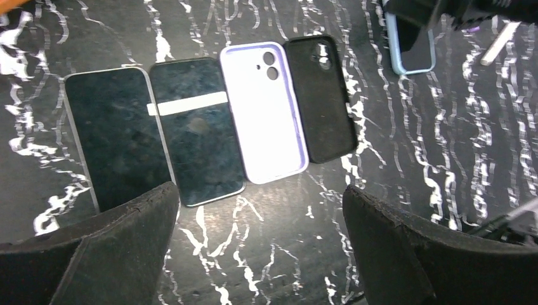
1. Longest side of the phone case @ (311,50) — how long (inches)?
6.0 in
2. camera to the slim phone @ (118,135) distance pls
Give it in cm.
25.4 cm
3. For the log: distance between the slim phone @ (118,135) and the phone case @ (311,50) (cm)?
23.6 cm
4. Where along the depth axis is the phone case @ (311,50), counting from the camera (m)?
0.334 m
